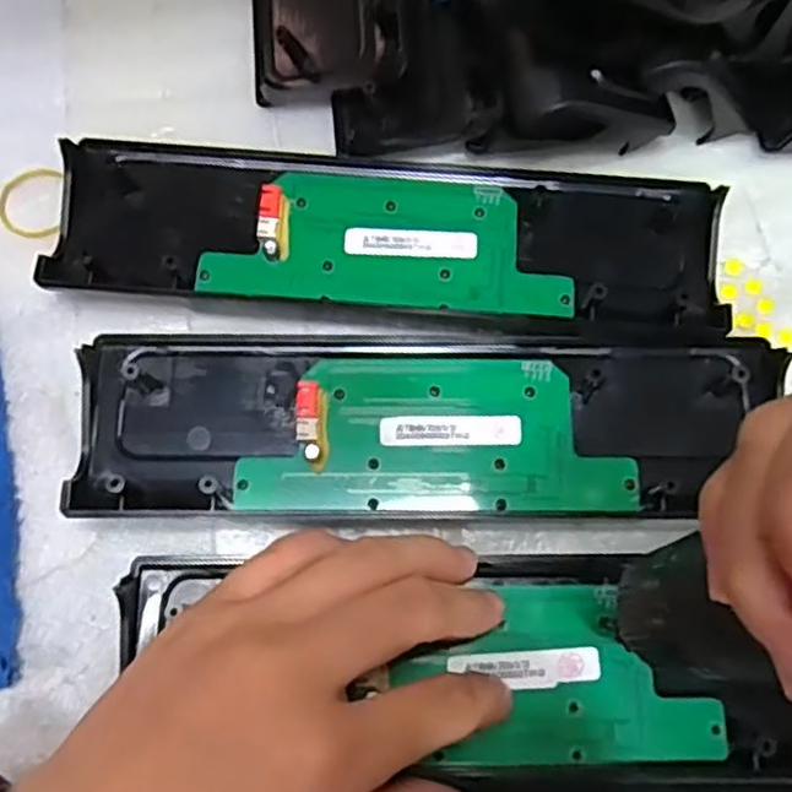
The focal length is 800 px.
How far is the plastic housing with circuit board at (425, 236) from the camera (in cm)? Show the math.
Opposite edges: (61, 215), (715, 258)
Real span ≈ 24.8 cm
Apparent span = √((715 − 61)² + (258 − 215)²) = 655 px
Distance from the camera = focal length × real span ÷ apparent span = 800 × 24.8 ÷ 655 = 30.3 cm
